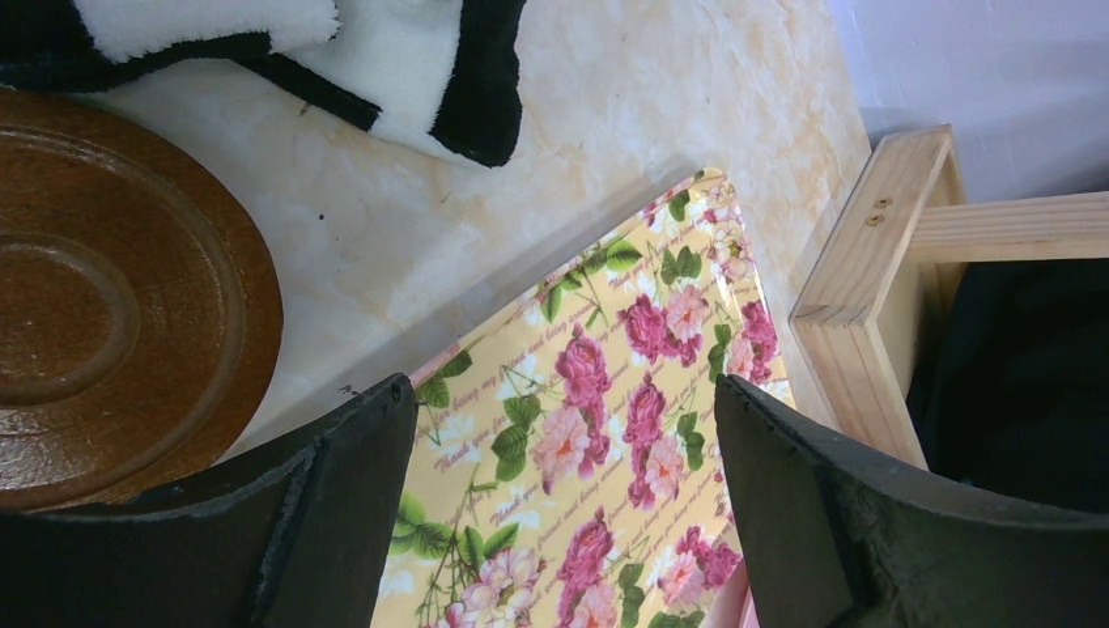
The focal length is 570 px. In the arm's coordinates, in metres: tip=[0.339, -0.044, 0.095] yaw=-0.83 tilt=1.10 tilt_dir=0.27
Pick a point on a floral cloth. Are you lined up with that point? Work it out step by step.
Floral cloth: at (564, 530)
Spot straight below the gripper: (436, 374)
Gap right in the picture ≈ 0.072 m
Gap up in the picture ≈ -0.073 m
Picture right, in the arm's axes = (cos(yaw), sin(yaw)) = (cos(-0.83), sin(-0.83)) = (0.675, -0.738)
Picture up, in the arm's axes = (-sin(yaw), cos(yaw)) = (0.738, 0.675)
Move = gap right * picture right + gap up * picture up = 0.072 * (0.675, -0.738) + (-0.073) * (0.738, 0.675) = (-0.005, -0.102) m
New position = tip + move = (0.339, -0.044) + (-0.005, -0.102) = (0.334, -0.146) m
Distance to move = sqrt((-0.005)^2 + (-0.102)^2) = 0.102 m
Lined up (within 0.02 m)? 0.102 >= 0.02, so no
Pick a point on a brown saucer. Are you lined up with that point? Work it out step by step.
Brown saucer: at (140, 297)
Spot straight below the gripper: (436, 374)
Gap right in the picture ≈ -0.085 m
Gap up in the picture ≈ 0.022 m
Picture right, in the arm's axes = (cos(yaw), sin(yaw)) = (cos(-0.83), sin(-0.83)) = (0.675, -0.738)
Picture up, in the arm's axes = (-sin(yaw), cos(yaw)) = (0.738, 0.675)
Move = gap right * picture right + gap up * picture up = -0.085 * (0.675, -0.738) + 0.022 * (0.738, 0.675) = (-0.041, 0.078) m
New position = tip + move = (0.339, -0.044) + (-0.041, 0.078) = (0.298, 0.034) m
Distance to move = sqrt((-0.041)^2 + 0.078^2) = 0.088 m
Lined up (within 0.02 m)? 0.088 >= 0.02, so no
